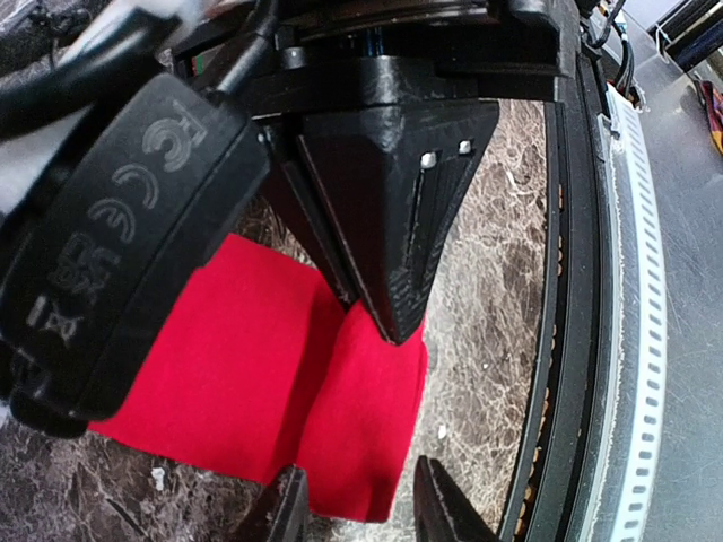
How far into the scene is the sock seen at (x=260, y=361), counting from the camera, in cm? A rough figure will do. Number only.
12
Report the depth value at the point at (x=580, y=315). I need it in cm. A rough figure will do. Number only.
18
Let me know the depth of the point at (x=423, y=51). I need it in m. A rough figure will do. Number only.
0.07
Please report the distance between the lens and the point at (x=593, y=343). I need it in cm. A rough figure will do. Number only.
18
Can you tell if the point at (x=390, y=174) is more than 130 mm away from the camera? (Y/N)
N
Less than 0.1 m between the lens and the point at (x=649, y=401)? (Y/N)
N
